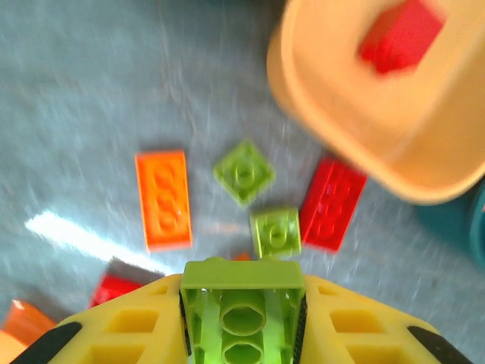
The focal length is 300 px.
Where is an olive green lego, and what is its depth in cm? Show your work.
Location: (275, 227)
Edges: (252, 235), (300, 230)
Size in pixels = √((300 - 252)² + (235 - 230)²) = 48 px
True size ≈ 3.5 cm
Distance = focal length · true size / size in pixels = 300 · 3.5 / 48 = 21.9 cm
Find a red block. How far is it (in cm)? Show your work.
Location: (337, 185)
Edges: (313, 245), (345, 164)
Size in pixels = √((345 - 313)² + (245 - 164)²) = 87 px
True size ≈ 6.4 cm
Distance = focal length · true size / size in pixels = 300 · 6.4 / 87 = 22.1 cm
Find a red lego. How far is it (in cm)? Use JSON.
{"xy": [114, 287], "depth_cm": 20.2}
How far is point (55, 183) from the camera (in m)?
0.197
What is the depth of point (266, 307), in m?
0.080
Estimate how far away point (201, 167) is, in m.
0.215
